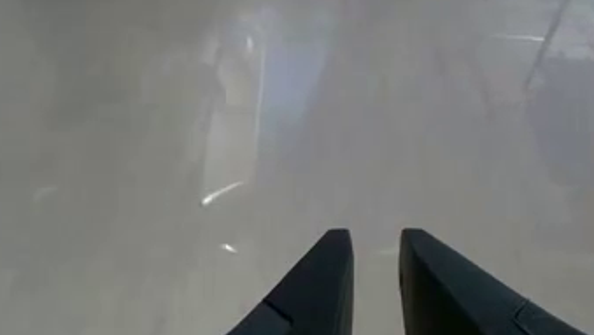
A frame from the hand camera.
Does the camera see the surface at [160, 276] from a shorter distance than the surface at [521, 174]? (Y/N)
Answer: Y
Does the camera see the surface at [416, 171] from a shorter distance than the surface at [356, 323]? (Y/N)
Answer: N
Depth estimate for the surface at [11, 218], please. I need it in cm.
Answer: 22.3
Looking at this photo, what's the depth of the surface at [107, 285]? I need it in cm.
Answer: 20.6
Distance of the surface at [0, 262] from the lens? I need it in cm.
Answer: 21.0
